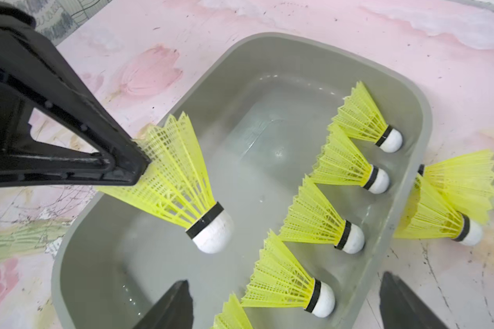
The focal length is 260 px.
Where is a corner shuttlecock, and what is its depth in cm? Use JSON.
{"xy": [315, 224], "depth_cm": 23.9}
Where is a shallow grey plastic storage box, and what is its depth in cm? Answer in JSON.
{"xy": [262, 103], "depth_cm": 36.5}
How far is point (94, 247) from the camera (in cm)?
26.7
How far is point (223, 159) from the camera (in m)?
0.333
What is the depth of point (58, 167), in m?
0.126
